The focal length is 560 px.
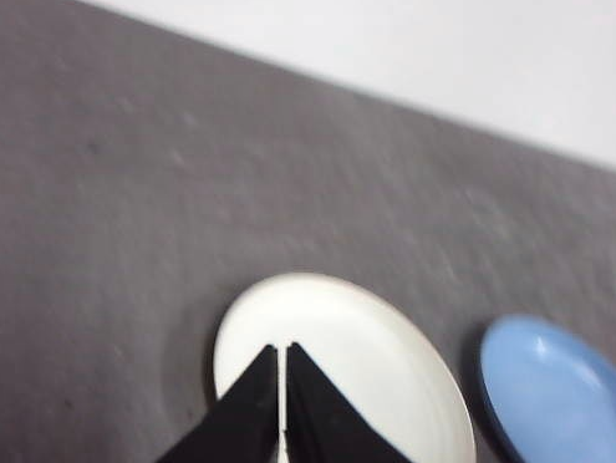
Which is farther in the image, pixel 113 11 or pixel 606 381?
pixel 113 11

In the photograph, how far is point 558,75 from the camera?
2.940 feet

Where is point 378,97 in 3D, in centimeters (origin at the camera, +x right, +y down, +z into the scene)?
(10.5, -19.9, 84.3)

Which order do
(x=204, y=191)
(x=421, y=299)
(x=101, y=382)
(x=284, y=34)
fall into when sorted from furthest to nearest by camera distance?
(x=284, y=34)
(x=421, y=299)
(x=204, y=191)
(x=101, y=382)

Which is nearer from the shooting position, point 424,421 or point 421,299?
point 424,421

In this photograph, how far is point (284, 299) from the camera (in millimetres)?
444

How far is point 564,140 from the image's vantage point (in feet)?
3.293

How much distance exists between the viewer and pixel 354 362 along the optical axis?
44.6cm

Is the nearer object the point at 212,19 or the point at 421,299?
the point at 421,299

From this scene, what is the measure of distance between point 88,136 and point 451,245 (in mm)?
397

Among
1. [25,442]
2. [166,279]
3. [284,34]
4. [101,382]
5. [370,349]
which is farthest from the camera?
[284,34]

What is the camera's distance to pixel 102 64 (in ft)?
1.895

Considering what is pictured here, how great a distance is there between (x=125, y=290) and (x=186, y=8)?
0.428m

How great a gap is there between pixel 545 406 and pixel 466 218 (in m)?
0.253

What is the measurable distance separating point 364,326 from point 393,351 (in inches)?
1.22

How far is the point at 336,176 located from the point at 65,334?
35.9 centimetres

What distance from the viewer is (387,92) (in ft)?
2.776

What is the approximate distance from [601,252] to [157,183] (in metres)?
0.634

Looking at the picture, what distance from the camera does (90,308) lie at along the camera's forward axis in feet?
1.232

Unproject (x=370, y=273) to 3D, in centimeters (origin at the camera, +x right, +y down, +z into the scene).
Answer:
(5.9, 4.0, 54.2)

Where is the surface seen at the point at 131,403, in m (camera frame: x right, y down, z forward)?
(-0.108, 0.105, 0.343)

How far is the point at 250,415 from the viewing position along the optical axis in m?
0.090

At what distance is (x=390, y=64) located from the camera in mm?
813
